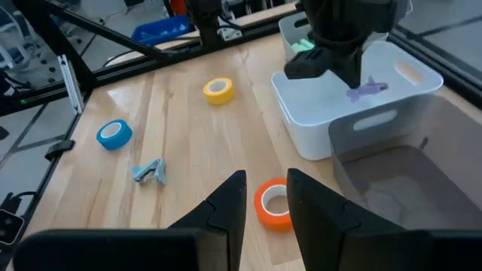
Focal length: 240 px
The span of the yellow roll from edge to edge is 5.9 cm.
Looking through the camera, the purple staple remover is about 41.1 cm away.
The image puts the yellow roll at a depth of 51.0 cm.
